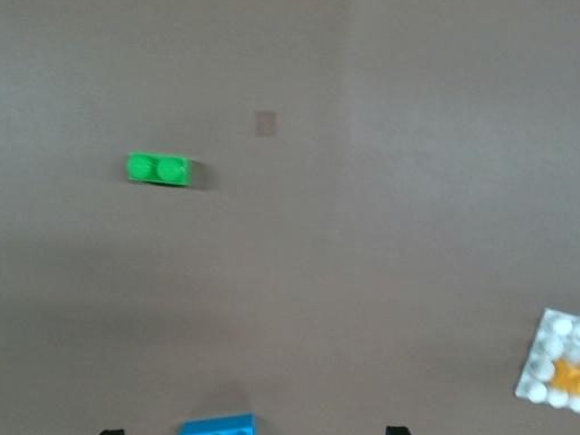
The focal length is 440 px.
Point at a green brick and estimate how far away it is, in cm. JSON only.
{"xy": [148, 167], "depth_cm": 48.4}
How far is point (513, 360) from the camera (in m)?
0.595
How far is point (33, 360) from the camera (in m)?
0.570
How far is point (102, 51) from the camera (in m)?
0.507
